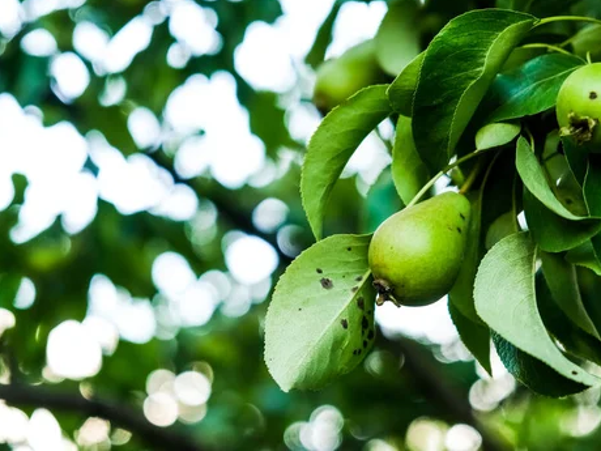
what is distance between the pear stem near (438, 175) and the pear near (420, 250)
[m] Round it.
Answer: 0.04 metres
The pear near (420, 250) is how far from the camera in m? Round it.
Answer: 0.50 metres
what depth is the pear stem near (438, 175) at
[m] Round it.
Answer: 0.52 metres
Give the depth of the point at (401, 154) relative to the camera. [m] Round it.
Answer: 0.56 metres
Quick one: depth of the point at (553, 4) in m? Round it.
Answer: 0.65 metres
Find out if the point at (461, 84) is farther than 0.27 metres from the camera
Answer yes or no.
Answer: Yes
